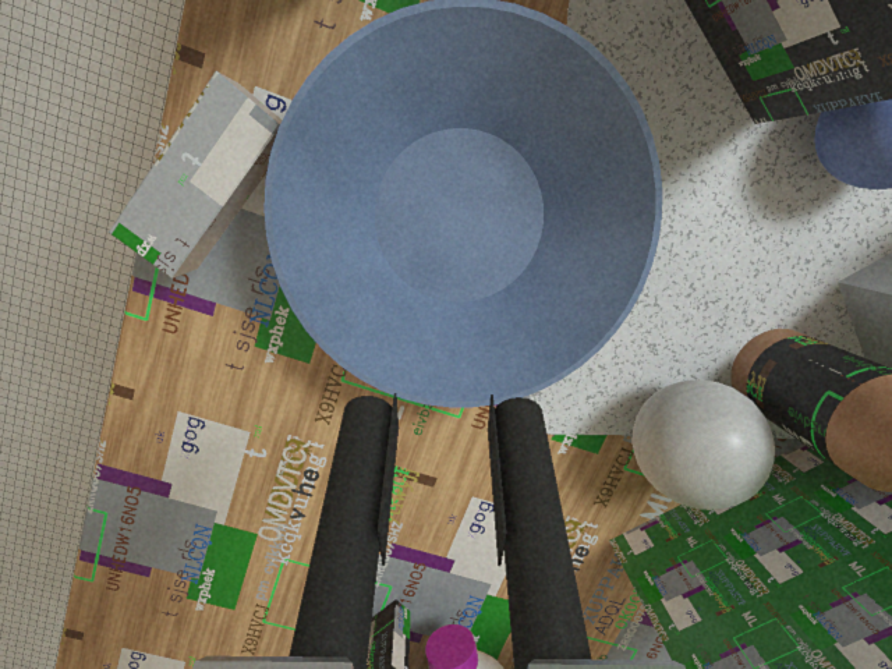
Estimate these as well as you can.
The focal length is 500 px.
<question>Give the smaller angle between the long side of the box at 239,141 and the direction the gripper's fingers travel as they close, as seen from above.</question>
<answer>About 50 degrees.</answer>
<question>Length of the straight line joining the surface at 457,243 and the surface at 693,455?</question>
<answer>About 15.4 centimetres.</answer>
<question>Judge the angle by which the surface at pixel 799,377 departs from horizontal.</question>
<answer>About 90 degrees.</answer>
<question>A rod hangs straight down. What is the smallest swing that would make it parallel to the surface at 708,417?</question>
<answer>About 37 degrees.</answer>
